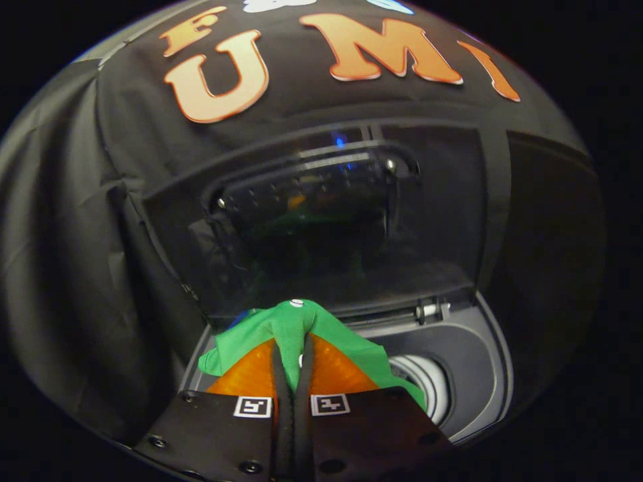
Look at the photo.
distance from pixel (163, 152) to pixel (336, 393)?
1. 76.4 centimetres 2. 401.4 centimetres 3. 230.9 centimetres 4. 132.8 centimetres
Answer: 1
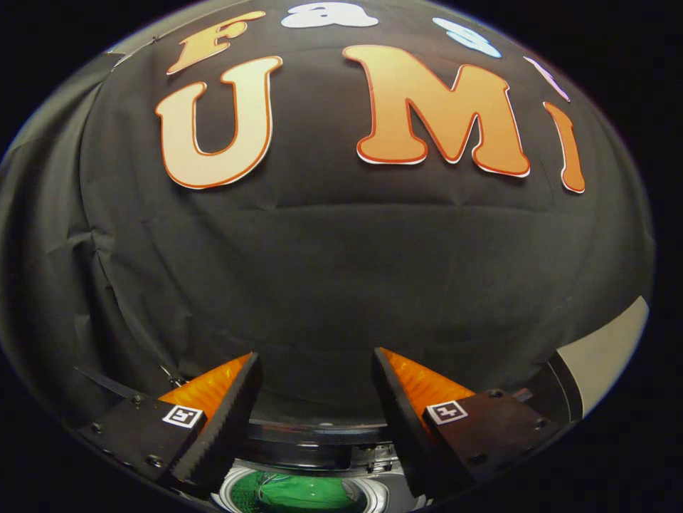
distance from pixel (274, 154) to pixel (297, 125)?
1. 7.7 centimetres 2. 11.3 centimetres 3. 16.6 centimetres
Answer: 1
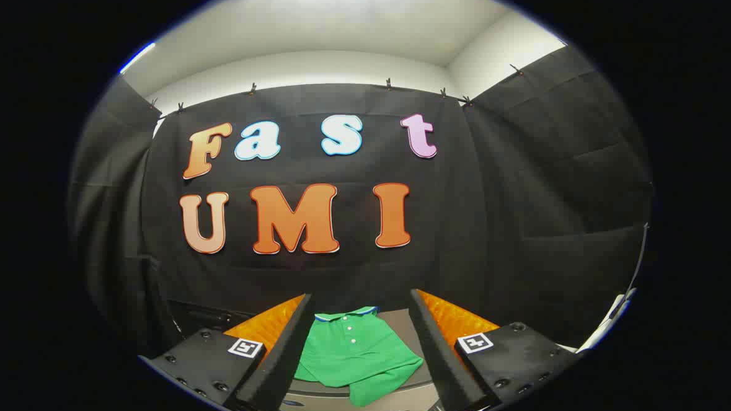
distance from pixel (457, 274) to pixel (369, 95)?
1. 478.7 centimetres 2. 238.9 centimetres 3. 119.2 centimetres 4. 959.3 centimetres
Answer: 3
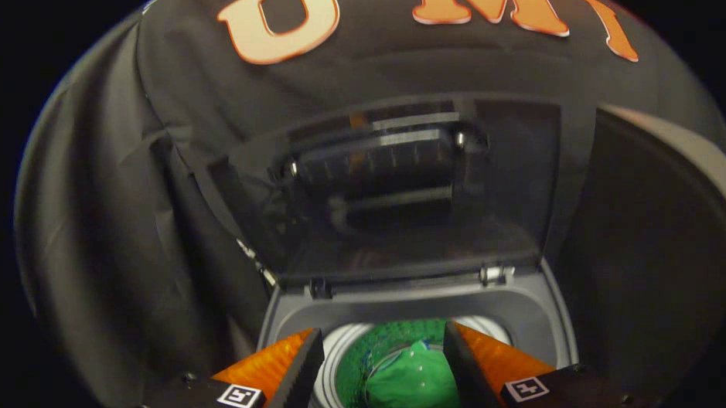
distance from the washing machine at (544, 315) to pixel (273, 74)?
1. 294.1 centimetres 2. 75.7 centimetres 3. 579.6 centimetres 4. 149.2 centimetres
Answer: 2
